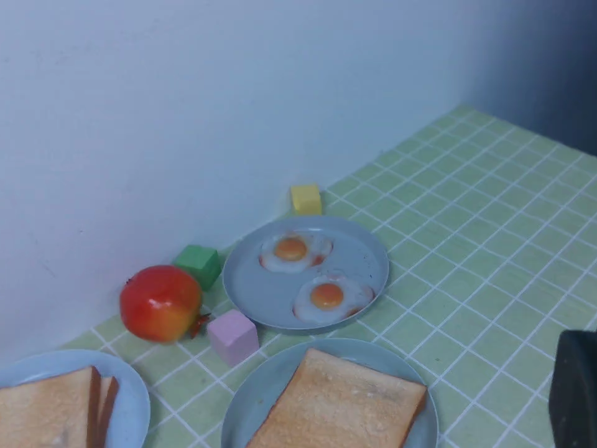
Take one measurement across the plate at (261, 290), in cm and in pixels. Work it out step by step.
Actual size ~ 18.5 cm
Edges: (223, 275), (387, 275)
Size in pixels = 387 - 223 = 164 px
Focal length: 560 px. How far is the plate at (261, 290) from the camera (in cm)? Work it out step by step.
Depth = focal length * actual size / size in pixels = 560 * 18.5 / 164 = 63.2 cm
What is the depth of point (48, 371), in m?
0.528
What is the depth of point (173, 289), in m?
0.541
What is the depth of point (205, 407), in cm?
51.5
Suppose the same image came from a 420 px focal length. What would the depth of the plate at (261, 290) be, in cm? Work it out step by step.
Depth = focal length * actual size / size in pixels = 420 * 18.5 / 164 = 47.4 cm
